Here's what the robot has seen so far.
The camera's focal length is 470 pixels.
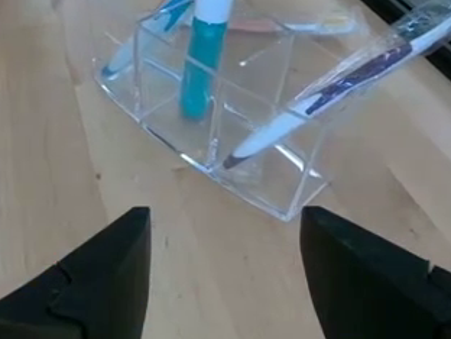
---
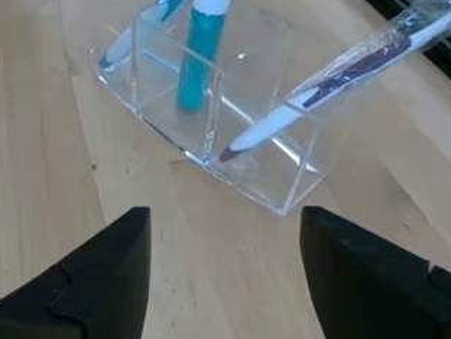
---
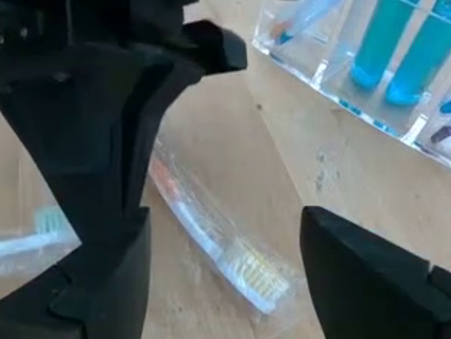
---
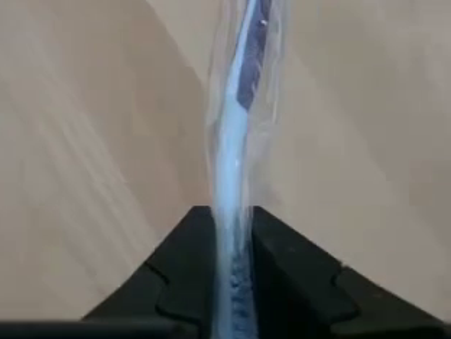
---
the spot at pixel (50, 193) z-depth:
17 cm
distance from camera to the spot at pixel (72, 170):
17 cm
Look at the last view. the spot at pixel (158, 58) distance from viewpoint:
20 cm
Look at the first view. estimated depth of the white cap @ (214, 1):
27 cm
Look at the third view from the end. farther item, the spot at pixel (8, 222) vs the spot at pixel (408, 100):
the spot at pixel (408, 100)
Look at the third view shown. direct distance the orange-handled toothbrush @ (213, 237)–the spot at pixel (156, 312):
5 cm
